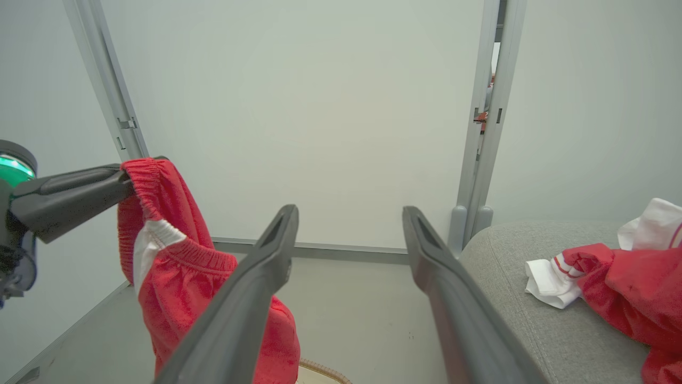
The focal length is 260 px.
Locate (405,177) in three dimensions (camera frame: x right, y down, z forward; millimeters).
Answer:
(182, -40, 723)

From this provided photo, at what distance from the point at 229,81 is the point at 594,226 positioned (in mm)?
842

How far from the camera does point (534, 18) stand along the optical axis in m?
0.53

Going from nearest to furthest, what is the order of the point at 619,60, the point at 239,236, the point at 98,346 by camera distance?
the point at 619,60 < the point at 98,346 < the point at 239,236

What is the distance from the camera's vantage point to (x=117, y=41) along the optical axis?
0.69 m

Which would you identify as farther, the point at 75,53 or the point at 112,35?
the point at 112,35

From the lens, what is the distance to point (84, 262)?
625 mm

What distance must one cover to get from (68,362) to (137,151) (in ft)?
1.90

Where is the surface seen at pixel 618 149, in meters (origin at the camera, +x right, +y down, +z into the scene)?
(0.672, -0.103, 0.598)

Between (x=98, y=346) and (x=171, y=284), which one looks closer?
(x=171, y=284)

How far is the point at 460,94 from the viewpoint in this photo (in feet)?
2.03

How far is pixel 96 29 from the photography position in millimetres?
641

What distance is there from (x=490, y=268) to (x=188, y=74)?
33.11 inches

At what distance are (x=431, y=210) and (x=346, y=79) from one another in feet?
1.40

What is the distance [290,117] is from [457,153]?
1.497 feet

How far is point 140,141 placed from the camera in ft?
2.62

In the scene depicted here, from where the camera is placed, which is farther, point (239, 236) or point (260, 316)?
point (239, 236)

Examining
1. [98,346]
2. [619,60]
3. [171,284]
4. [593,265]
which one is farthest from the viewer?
[98,346]

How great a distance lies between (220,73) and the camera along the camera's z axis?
0.69 meters

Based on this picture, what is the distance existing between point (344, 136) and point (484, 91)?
0.35 meters

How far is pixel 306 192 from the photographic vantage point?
796 mm

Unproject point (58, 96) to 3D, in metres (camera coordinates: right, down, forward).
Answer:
(-0.639, -0.217, 0.555)

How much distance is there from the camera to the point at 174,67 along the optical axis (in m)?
0.70
